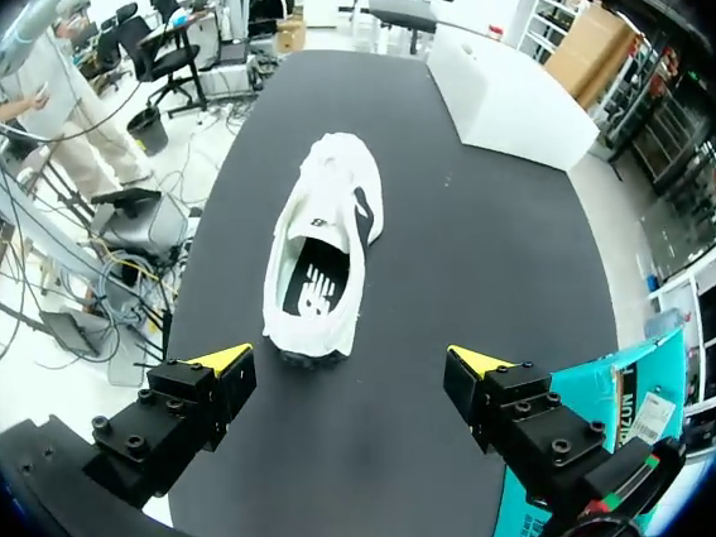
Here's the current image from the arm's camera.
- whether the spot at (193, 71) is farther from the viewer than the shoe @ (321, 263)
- yes
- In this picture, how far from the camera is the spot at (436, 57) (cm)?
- 49.3 cm
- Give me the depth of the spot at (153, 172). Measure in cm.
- 124.6 cm
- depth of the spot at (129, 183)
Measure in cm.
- 112.6 cm
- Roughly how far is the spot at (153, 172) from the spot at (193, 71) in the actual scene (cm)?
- 78.1 cm
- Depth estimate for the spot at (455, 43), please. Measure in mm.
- 382 mm
